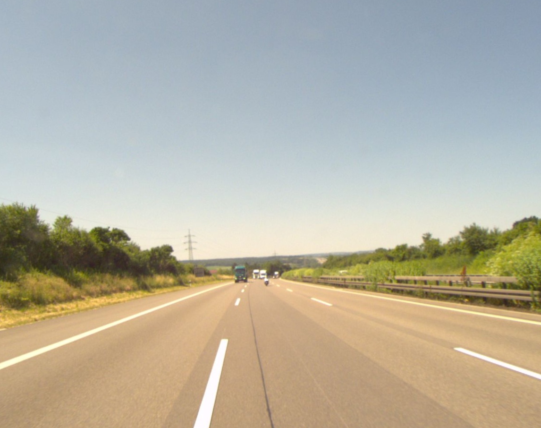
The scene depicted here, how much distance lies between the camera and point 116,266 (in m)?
48.3

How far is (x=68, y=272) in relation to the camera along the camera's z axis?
34.6 metres

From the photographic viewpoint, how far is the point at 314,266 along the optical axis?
6485cm

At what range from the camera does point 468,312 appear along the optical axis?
50.4ft

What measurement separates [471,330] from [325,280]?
36130 mm

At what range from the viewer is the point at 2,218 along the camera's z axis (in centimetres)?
2809

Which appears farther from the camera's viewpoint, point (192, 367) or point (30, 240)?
point (30, 240)

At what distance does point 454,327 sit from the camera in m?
11.8

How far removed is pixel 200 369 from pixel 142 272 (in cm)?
5043

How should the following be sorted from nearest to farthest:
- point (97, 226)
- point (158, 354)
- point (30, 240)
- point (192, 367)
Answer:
point (192, 367), point (158, 354), point (30, 240), point (97, 226)

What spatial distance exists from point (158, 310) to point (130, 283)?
75.2 ft

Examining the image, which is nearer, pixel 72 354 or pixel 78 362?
pixel 78 362

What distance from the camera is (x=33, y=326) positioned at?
1511 cm

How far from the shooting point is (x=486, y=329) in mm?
11249

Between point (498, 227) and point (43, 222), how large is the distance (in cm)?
5979

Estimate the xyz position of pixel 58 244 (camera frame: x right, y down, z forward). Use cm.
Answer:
(-1738, 256, 3411)

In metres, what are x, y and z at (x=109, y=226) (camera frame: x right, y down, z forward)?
(-17.20, 1.52, 44.97)

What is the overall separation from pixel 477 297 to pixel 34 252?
2844 centimetres

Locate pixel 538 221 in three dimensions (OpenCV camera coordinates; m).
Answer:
(31.86, 1.33, 53.65)

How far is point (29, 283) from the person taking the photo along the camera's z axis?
77.9ft

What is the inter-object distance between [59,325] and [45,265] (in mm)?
18282

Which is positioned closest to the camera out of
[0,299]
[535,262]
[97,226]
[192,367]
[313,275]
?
[192,367]

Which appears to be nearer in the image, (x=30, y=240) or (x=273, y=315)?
(x=273, y=315)
